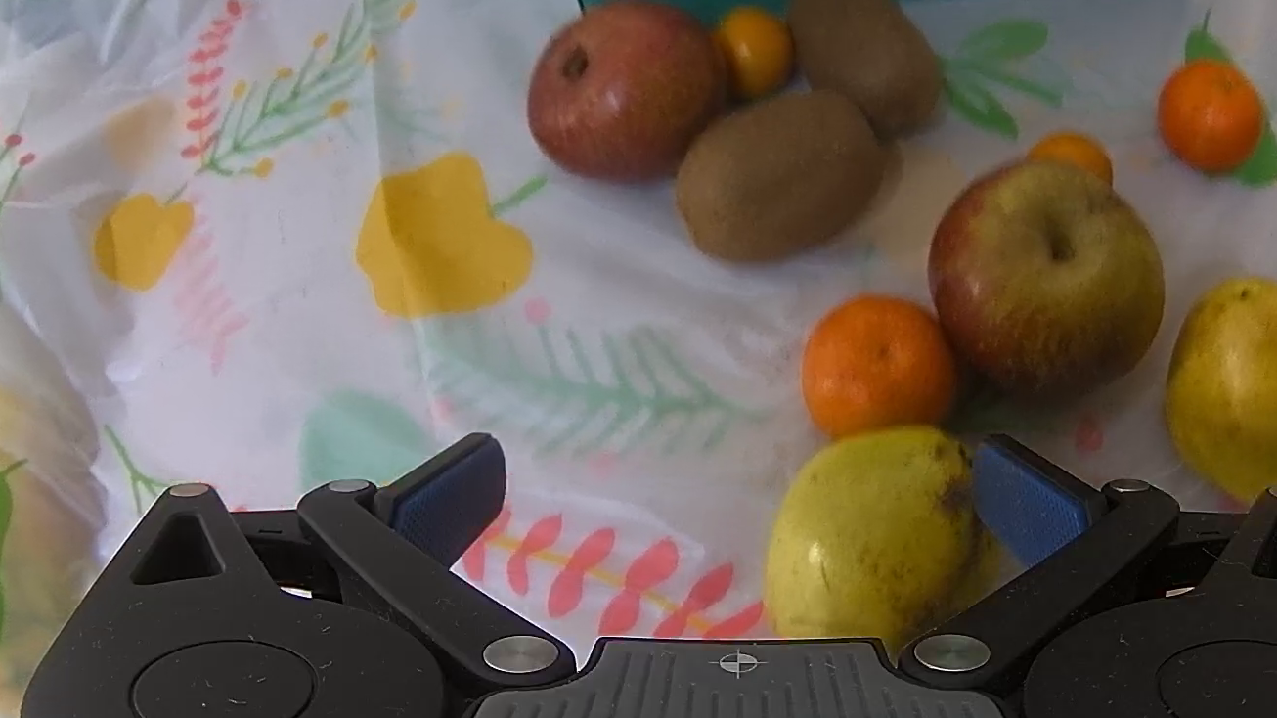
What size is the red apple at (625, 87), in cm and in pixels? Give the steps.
Real size ≈ 6.5 cm
Opposite edges: (558, 165), (688, 15)
Apparent size = √((688 - 558)² + (165 - 15)²) = 198 px
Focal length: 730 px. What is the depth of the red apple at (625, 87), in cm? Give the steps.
Depth = focal length · real size / apparent size = 730 · 6.5 / 198 = 24.0 cm
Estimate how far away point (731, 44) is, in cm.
25.5
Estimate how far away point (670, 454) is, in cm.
21.7
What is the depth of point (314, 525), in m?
0.080
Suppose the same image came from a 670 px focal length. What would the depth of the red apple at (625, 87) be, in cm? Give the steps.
Depth = focal length · real size / apparent size = 670 · 6.5 / 198 = 22.0 cm
